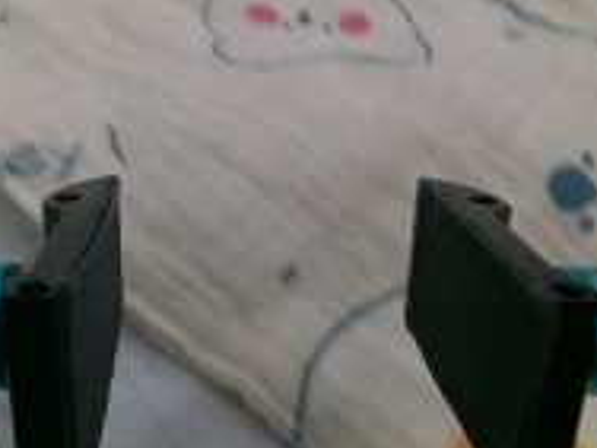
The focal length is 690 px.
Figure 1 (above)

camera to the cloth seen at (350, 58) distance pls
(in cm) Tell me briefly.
17.3 centimetres, roughly.
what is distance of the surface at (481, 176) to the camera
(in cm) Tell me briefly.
I'd say 16.4 centimetres.
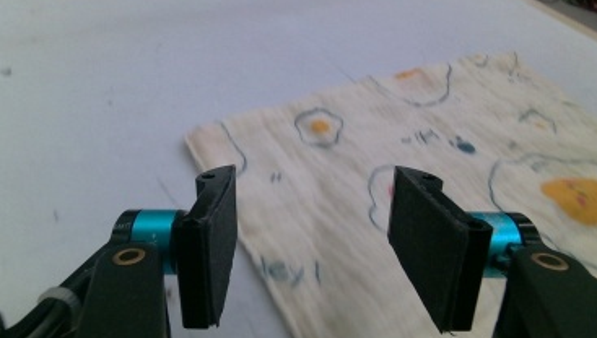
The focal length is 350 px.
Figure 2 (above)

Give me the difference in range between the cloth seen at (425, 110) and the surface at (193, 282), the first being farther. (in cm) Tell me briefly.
17.0 centimetres behind.
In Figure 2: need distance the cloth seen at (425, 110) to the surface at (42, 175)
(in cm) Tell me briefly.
22.2 centimetres or so.
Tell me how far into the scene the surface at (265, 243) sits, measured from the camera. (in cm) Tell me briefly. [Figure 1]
It's roughly 14.1 centimetres from the lens.
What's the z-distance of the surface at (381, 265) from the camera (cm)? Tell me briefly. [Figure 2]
It's roughly 15.6 centimetres from the lens.
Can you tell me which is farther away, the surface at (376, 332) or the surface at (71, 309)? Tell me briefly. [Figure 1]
The surface at (376, 332) is the more distant one.
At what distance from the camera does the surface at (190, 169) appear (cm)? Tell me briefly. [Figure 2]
Somewhere near 16.7 centimetres.
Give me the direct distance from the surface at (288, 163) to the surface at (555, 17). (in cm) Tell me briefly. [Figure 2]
They're about 43.2 centimetres apart.
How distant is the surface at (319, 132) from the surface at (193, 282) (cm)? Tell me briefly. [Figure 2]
Straight line: 14.4 centimetres.
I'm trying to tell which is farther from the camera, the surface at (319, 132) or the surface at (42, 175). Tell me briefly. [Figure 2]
The farther one is the surface at (319, 132).
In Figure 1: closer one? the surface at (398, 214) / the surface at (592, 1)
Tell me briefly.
The surface at (398, 214), by the look of it.
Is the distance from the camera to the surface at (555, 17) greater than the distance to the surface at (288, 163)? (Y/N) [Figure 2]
Y
